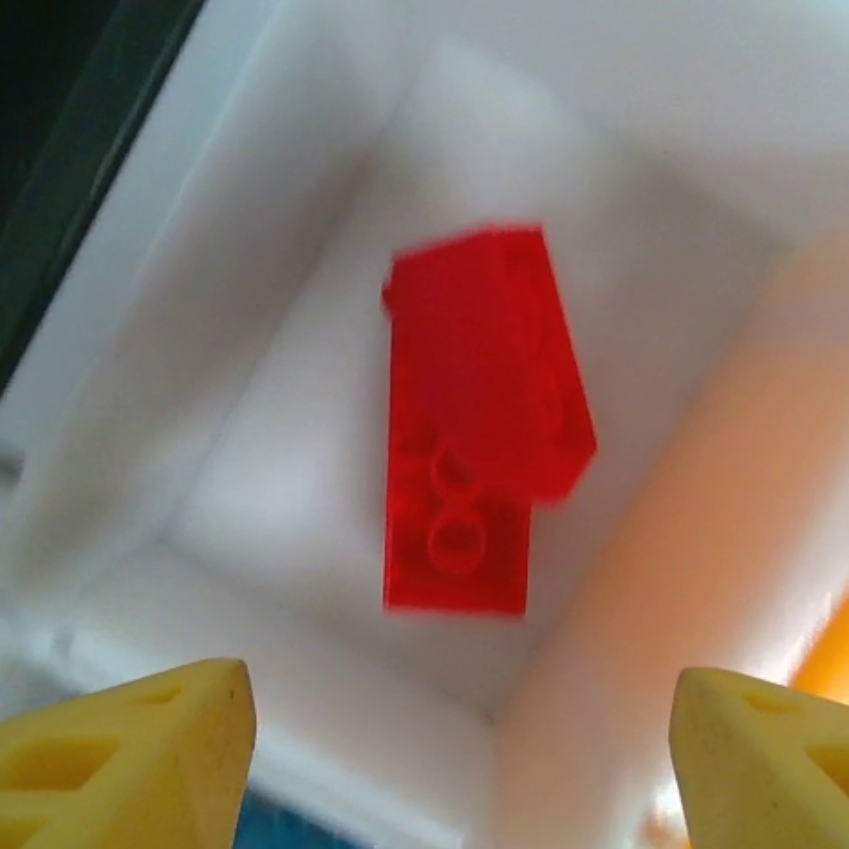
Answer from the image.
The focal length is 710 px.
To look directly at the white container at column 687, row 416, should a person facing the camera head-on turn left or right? left
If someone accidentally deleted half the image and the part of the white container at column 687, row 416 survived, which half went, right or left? left
